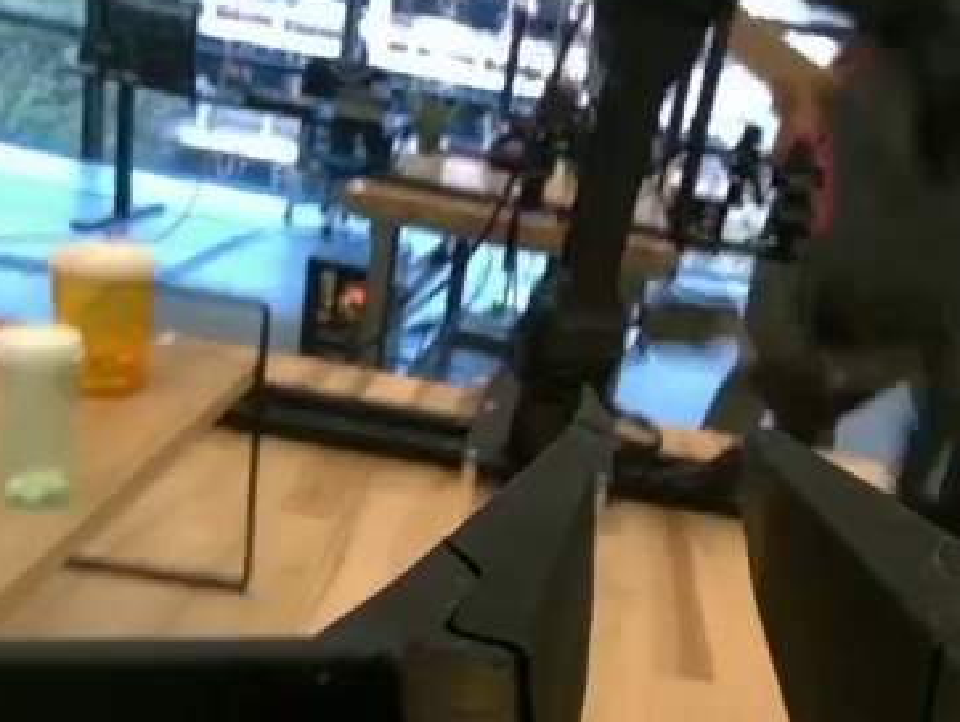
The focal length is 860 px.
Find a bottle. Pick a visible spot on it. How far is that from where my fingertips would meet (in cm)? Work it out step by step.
Where the fingertips would meet: at (666, 471), depth: about 11.0 cm
Bottle: at (38, 351), depth: about 29.4 cm
Forward = object depth - fingertip depth = 29.4 - 11.0 = 18.4 cm
Right of the fingertips: about -19.9 cm
Down from the fingertips: about -0.9 cm
Straight-line distance = sqrt(forward^2 + right^2 + down^2) = sqrt(18.4^2 + (-19.9)^2 + (-0.9)^2) = 27.1 cm
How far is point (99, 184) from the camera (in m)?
4.192
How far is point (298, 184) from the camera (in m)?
4.114
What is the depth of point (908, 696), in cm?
6.2
